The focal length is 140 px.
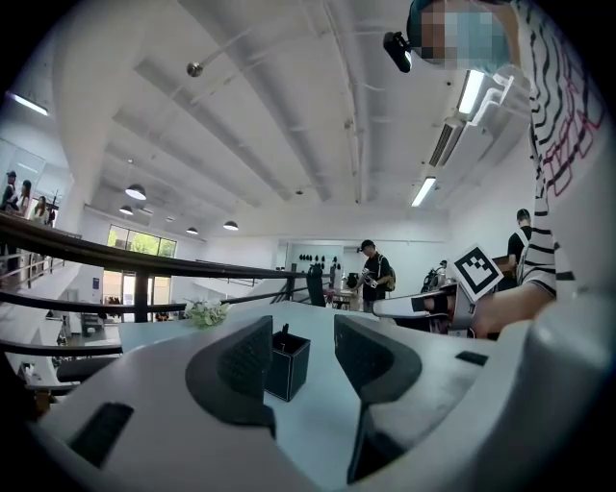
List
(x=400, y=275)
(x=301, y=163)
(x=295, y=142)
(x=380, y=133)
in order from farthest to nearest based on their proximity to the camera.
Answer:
(x=400, y=275)
(x=301, y=163)
(x=295, y=142)
(x=380, y=133)

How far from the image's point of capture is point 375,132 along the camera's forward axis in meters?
2.22

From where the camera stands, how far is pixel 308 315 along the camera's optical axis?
97.7cm

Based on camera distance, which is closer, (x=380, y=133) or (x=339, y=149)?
(x=380, y=133)

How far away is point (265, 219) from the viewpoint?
6140 millimetres

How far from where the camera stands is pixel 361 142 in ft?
7.73

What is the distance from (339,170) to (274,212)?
3318 mm

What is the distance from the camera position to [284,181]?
463.1 centimetres

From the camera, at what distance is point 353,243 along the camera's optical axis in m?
5.17

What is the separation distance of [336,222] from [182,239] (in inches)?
287.79

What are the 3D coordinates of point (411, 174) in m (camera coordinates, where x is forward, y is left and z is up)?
(3.078, -2.699, 1.851)

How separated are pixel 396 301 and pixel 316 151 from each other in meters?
3.81

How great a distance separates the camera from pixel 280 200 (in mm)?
5809

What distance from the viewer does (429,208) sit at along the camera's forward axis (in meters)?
4.04

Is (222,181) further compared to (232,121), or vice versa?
(222,181)

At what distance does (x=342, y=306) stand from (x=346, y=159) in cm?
334.7

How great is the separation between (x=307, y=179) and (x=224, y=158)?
255.3 cm

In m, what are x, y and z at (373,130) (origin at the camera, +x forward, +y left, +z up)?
(2.195, -1.268, 2.204)

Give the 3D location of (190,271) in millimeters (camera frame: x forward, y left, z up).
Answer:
(636, 614, -137)

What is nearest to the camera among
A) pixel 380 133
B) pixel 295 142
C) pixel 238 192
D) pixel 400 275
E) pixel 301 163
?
pixel 380 133

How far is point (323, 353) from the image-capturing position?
45.9 centimetres

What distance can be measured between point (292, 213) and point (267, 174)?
193.5cm

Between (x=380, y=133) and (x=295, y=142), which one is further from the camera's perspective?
(x=295, y=142)
